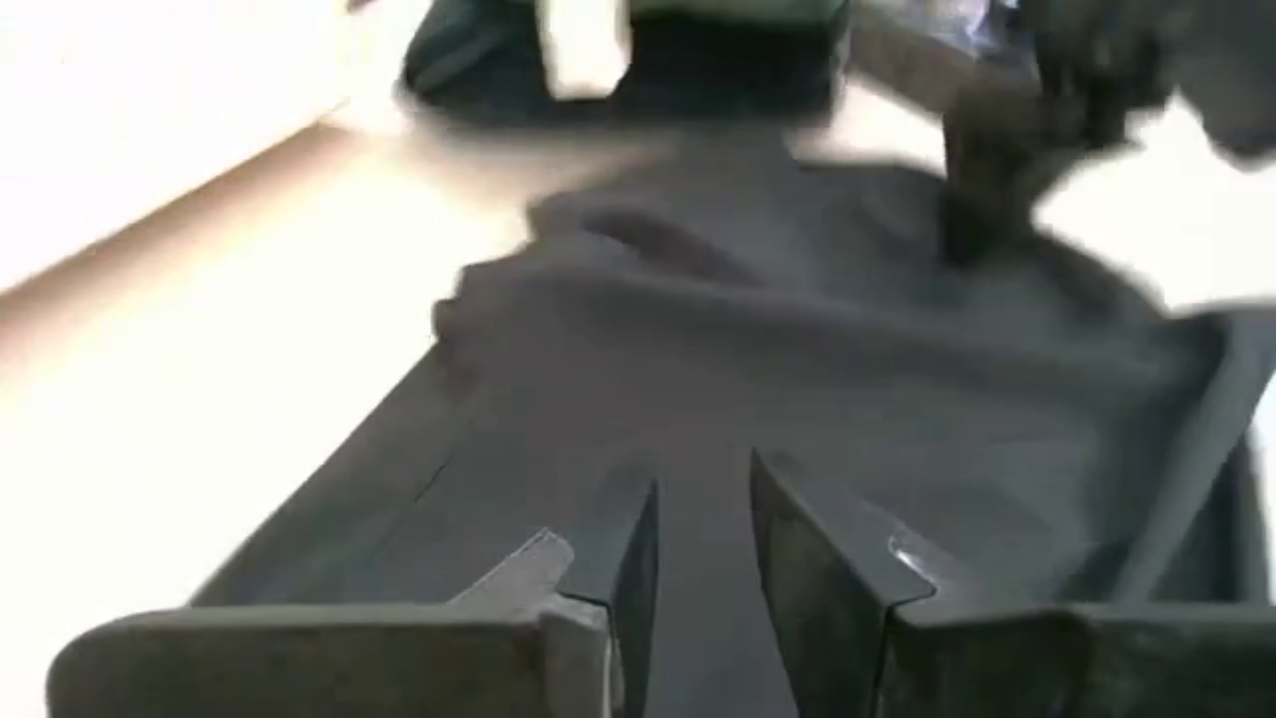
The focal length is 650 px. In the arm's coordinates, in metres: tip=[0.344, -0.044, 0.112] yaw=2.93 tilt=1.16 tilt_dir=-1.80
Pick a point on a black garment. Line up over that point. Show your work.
Black garment: pixel (728, 312)
Spot straight below the gripper: (667, 695)
Offset right in the picture ≈ 0.028 m
Offset up in the picture ≈ 0.143 m
Picture right, in the arm's axes = (cos(yaw), sin(yaw)) = (cos(2.93), sin(2.93)) = (-0.978, 0.210)
Picture up, in the arm's axes = (-sin(yaw), cos(yaw)) = (-0.210, -0.978)
Move = offset right × picture right + offset up × picture up = 0.028 × (-0.978, 0.210) + 0.143 × (-0.210, -0.978) = (-0.057, -0.134) m
New position = tip + move = (0.344, -0.044) + (-0.057, -0.134) = (0.287, -0.178) m
Distance to move = √((-0.057)² + (-0.134)²) = 0.146 m
Lined up before moving (within 0.02 m)? 0.146 ≥ 0.02, so no
